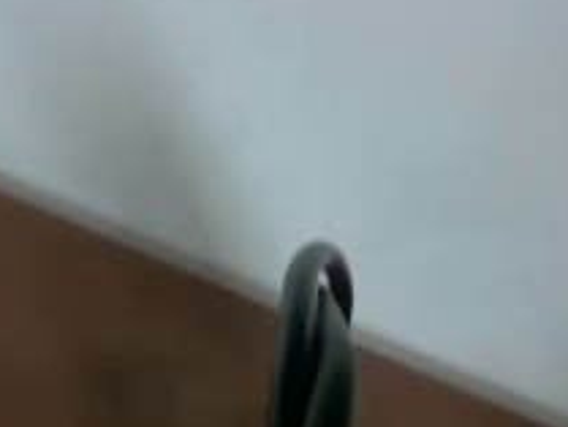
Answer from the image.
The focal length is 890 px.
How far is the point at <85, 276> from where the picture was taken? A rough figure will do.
Its depth is about 0.57 m.
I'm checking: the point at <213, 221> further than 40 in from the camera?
no
